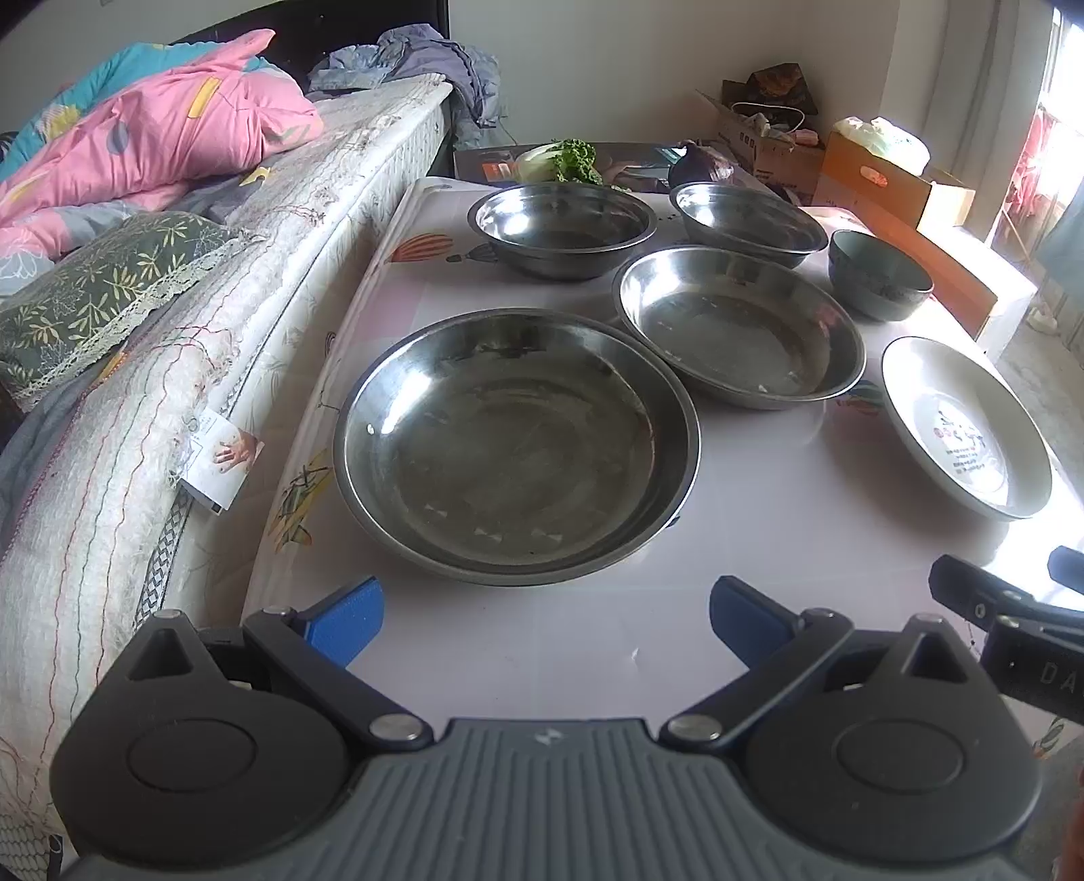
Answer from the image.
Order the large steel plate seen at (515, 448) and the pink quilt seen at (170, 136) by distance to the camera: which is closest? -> The large steel plate.
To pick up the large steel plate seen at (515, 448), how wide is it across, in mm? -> 195 mm.
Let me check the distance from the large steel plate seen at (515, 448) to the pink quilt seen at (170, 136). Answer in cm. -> 72.6 cm.
